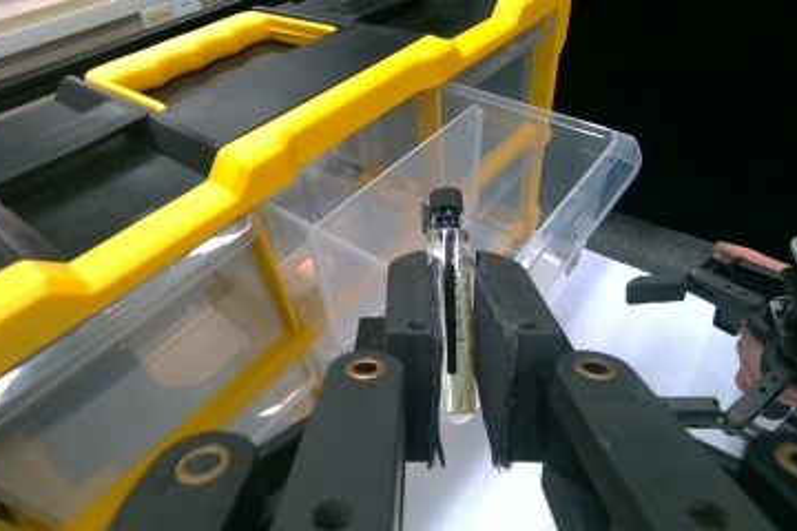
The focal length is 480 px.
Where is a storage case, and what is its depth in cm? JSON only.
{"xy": [169, 330], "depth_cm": 18.3}
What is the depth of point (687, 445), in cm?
5.4
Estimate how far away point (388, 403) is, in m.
0.063
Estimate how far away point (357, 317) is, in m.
0.198
